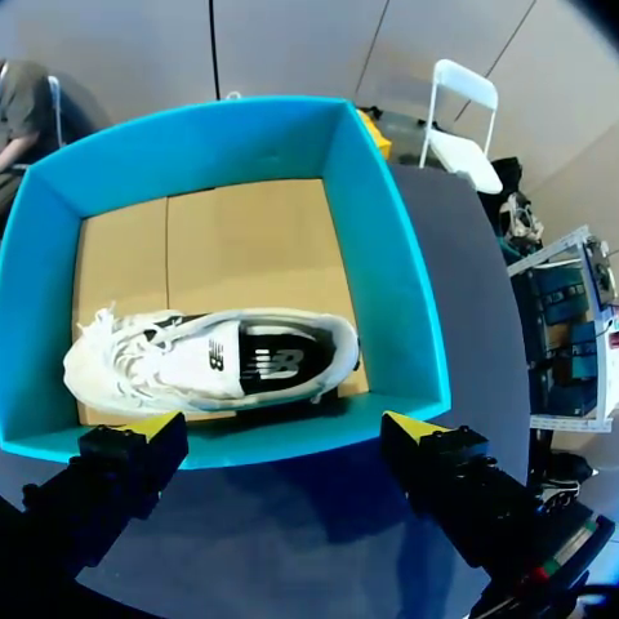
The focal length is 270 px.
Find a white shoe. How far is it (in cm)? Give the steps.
Location: (191, 368)
Edges: (211, 312), (211, 417)
Apparent size = 417 - 312 = 105 px
True size: about 7.6 cm
Depth = focal length * true size / apparent size = 270 * 7.6 / 105 = 19.5 cm
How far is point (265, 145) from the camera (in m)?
0.263
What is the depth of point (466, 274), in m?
0.338
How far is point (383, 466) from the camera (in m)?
0.274
